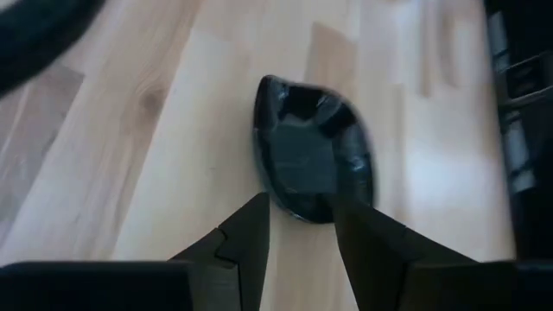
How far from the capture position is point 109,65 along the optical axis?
160 mm

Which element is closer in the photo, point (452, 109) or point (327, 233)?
point (327, 233)

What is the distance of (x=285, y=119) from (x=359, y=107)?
0.086 m

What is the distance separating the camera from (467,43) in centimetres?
32.1

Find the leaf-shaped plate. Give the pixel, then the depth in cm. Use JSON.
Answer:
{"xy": [315, 160], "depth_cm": 17.5}

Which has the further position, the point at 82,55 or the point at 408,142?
the point at 408,142

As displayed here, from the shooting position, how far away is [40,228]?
0.129 metres

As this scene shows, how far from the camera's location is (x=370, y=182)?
17.6 cm

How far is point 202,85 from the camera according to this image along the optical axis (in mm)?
180

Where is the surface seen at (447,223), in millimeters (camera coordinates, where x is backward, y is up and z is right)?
(-233, -55, 142)

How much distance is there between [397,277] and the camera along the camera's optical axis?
0.062m

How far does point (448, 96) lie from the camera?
280mm

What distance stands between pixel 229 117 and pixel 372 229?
0.130 m

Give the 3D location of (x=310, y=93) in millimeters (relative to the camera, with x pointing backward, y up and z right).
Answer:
(-173, 40, 20)

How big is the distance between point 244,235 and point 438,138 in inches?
9.68

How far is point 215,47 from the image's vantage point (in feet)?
0.626

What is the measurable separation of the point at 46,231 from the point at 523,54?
0.432 metres

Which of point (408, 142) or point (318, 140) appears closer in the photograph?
point (318, 140)
